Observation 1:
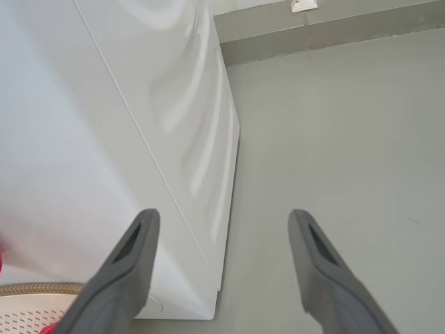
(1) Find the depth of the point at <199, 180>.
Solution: Around 16.2 inches
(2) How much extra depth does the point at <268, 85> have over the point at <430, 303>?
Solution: Around 17.7 inches
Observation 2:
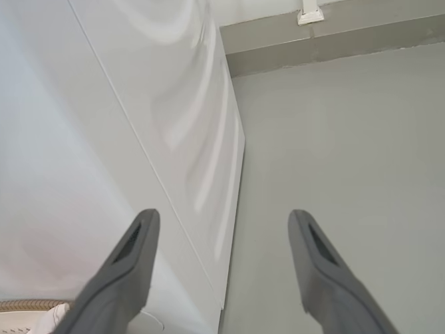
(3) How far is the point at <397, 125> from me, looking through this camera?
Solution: Around 25.1 inches
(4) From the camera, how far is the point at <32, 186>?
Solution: Around 8.9 inches
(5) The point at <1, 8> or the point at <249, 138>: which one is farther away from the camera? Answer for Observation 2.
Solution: The point at <249, 138>
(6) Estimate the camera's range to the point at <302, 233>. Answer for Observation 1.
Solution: Around 3.5 inches
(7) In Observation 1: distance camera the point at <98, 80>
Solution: Around 8.7 inches
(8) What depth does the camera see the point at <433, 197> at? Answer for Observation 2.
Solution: Around 19.6 inches
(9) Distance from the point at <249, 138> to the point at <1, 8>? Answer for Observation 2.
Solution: Around 23.7 inches
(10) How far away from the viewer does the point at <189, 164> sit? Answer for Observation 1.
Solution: Around 14.9 inches
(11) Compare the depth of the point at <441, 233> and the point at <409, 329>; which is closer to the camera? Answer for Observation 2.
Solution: The point at <409, 329>
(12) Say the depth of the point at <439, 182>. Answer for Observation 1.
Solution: Around 19.8 inches
